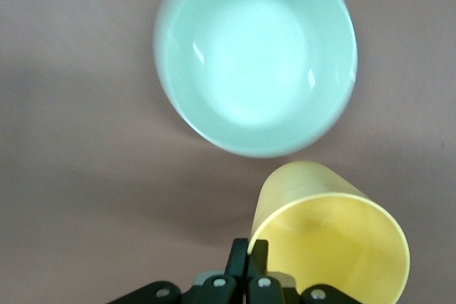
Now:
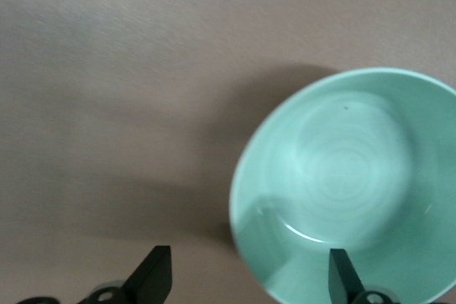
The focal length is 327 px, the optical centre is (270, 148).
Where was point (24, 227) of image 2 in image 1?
[15, 107]
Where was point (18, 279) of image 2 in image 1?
[9, 152]
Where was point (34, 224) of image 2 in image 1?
[23, 105]
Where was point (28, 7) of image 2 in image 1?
out of view
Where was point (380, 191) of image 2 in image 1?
[290, 82]
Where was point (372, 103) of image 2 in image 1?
[279, 11]
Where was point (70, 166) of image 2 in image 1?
[53, 58]
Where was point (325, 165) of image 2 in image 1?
[247, 59]
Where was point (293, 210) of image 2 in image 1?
[224, 95]
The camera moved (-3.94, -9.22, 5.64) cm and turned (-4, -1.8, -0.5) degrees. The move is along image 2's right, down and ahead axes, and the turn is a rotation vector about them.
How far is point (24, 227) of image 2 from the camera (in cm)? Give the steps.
Same point in image 1: (15, 107)
Lens distortion: small
Corrected for the turn = (15, 107) rotated by (4, 1.8, 0.5) degrees = (29, 83)
Parallax in y = 83 - 227 = -144 px
Pixels from centre = 83 - 148 = -65 px
Depth = (focal length * move down - pixels from centre * move ahead) / parallax = (327 * (-9.22) - (-65) * 5.64) / (-144) = (-3014.94 - (-366.6)) / (-144) = -2648.34 / (-144) = 18.4 cm
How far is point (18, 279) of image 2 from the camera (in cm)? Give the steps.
Same point in image 1: (9, 152)
Lens distortion: small
Corrected for the turn = (9, 152) rotated by (4, 1.8, 0.5) degrees = (25, 127)
Parallax in y = 127 - 279 = -152 px
Pixels from centre = 127 - 148 = -21 px
Depth = (focal length * move down - pixels from centre * move ahead) / parallax = (327 * (-9.22) - (-21) * 5.64) / (-152) = (-3014.94 - (-118.44)) / (-152) = -2896.5 / (-152) = 19.1 cm
